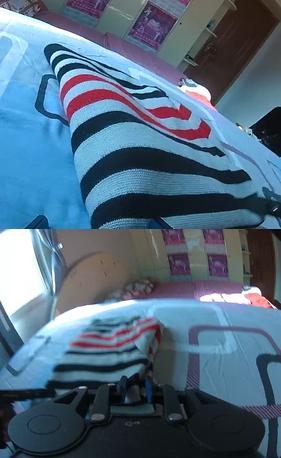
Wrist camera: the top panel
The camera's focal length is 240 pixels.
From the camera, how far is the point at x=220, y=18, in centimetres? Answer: about 319.0 centimetres
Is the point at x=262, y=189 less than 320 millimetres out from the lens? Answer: no
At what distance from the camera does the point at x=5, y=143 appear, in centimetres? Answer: about 18.0 centimetres
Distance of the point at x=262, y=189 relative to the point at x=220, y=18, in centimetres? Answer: about 325.7 centimetres
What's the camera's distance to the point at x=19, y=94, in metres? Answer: about 0.245 metres
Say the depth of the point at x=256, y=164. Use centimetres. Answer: about 59.6 centimetres
